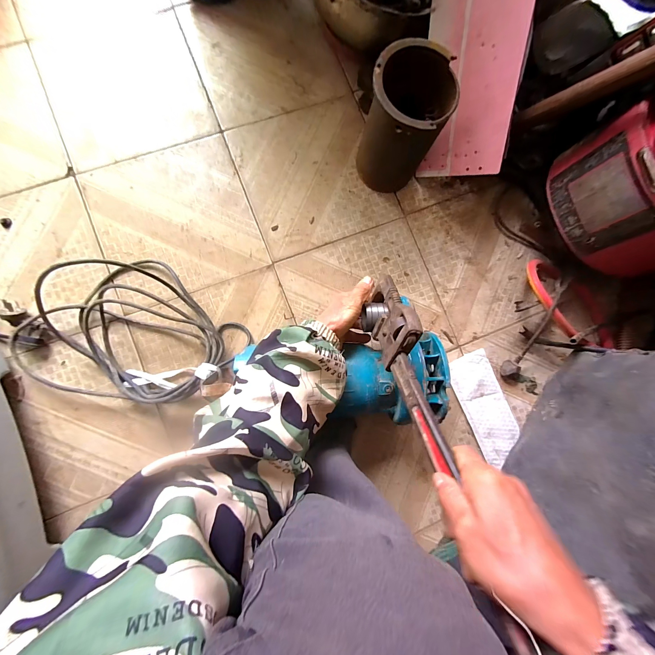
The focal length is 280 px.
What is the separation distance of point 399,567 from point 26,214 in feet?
2.69

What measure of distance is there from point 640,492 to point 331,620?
0.52m

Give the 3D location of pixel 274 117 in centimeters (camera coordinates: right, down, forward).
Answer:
(-11.6, -45.8, 61.9)

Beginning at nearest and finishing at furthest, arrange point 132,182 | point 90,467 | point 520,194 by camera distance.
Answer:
point 90,467
point 132,182
point 520,194

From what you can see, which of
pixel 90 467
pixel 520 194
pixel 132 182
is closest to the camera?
pixel 90 467

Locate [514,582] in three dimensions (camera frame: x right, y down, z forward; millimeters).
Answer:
(126, 172, 191)

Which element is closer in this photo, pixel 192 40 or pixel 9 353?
pixel 9 353

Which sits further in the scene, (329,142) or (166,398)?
(329,142)

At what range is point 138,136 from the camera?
0.58 meters

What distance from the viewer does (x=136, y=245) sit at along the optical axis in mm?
566

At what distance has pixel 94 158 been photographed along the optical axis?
1.873 feet

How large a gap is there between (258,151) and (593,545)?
2.968ft

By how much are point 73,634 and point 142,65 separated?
0.88m

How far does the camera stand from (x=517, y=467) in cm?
52.2

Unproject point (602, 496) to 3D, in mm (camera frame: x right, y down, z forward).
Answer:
(406, 250, 419)

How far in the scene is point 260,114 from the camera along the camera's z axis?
0.62m

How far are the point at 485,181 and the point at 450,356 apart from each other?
15.66 inches

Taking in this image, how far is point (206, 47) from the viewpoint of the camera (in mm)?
620

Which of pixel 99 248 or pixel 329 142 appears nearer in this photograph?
pixel 99 248

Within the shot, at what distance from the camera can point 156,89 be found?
59.5 cm

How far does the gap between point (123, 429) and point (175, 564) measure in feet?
1.62

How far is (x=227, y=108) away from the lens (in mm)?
610

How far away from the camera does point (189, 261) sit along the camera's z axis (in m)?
0.57
